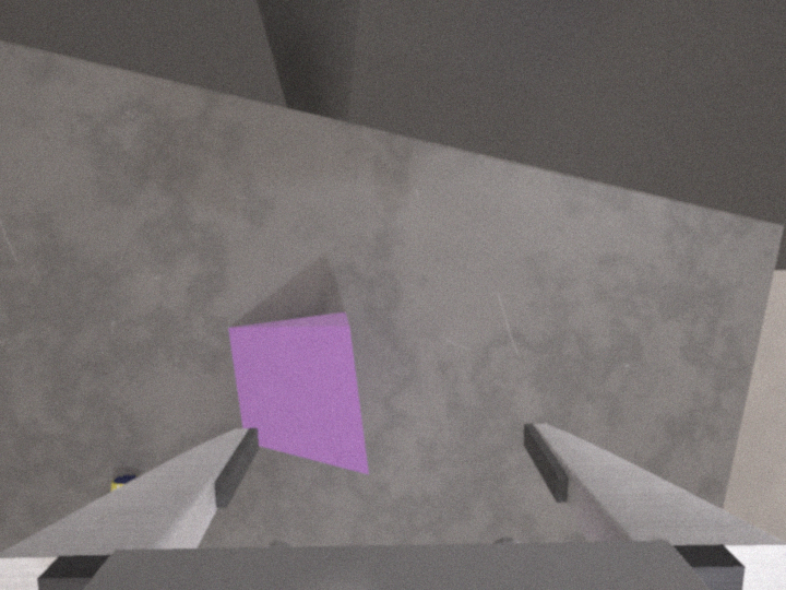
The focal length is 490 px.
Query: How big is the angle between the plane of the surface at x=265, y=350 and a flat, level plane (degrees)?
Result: 48°
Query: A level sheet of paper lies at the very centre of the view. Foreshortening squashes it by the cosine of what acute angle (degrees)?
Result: 7°
